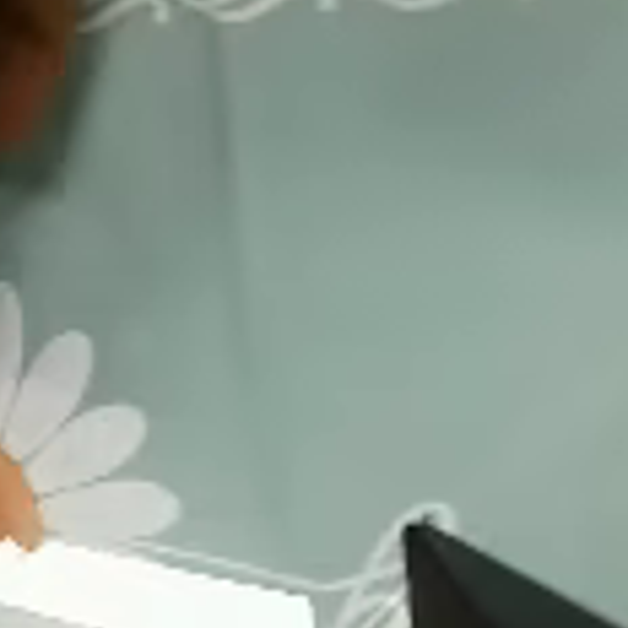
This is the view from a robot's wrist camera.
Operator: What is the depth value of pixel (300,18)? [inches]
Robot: Looks like 9.0 inches.
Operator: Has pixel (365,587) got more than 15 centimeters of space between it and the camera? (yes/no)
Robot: Yes.
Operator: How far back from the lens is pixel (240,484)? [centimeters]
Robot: I'd estimate 27.0 centimeters.
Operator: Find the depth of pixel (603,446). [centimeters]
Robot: I'd estimate 22.6 centimeters.
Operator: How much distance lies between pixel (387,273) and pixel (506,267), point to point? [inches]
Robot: ~0.9 inches
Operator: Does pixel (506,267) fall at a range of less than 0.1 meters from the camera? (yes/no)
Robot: No.
